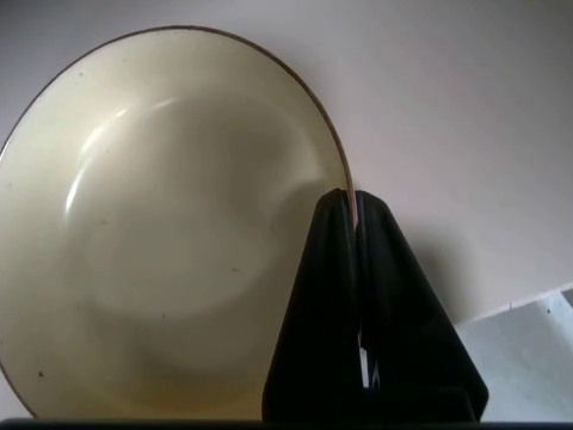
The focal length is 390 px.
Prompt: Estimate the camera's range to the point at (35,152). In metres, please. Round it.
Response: The photo places the point at (35,152) at a depth of 0.16 m.

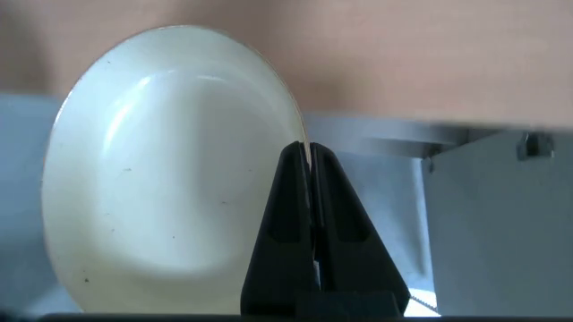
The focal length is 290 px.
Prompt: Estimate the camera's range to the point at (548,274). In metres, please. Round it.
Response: The photo places the point at (548,274) at a depth of 0.28 m.

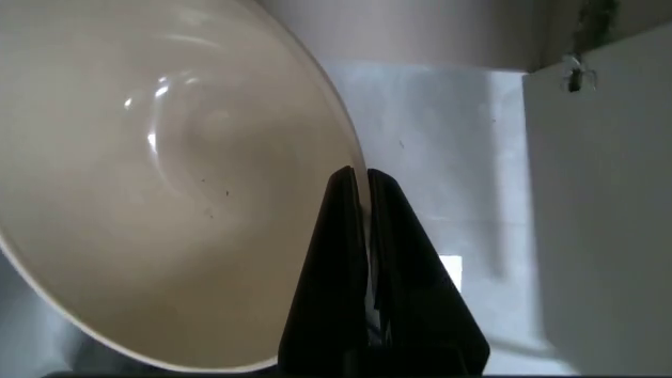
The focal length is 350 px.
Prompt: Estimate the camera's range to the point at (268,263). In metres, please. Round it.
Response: The photo places the point at (268,263) at a depth of 0.17 m.

